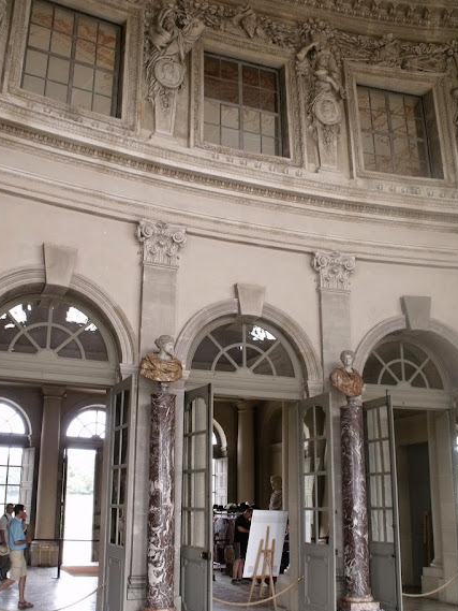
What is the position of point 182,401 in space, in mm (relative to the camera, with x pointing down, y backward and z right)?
(1222, -9291, -591)

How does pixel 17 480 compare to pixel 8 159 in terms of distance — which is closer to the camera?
pixel 8 159

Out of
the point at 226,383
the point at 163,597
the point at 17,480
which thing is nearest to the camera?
the point at 163,597

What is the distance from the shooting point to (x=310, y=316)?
34.1ft

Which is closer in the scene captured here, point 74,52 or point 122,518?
point 122,518

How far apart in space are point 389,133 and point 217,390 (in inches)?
212

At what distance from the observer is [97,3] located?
10367mm

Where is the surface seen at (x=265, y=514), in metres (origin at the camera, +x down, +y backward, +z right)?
(2.92, -10.11, 0.51)

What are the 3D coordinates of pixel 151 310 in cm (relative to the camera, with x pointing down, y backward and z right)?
(7, -940, -100)

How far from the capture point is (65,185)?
30.4 ft

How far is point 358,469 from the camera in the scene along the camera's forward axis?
9535 millimetres

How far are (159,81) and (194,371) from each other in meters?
4.11

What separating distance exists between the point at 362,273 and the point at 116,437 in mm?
4417

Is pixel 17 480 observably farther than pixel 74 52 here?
Yes

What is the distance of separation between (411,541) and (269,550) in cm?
412

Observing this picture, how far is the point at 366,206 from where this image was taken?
10.9 meters

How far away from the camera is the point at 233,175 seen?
10095 millimetres

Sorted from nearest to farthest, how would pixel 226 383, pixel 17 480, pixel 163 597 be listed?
pixel 163 597 < pixel 226 383 < pixel 17 480

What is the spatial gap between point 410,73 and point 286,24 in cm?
220

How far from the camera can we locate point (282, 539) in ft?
33.6

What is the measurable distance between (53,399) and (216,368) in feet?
26.7

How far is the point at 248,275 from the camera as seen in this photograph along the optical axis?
1025cm

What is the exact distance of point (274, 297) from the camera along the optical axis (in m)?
10.3
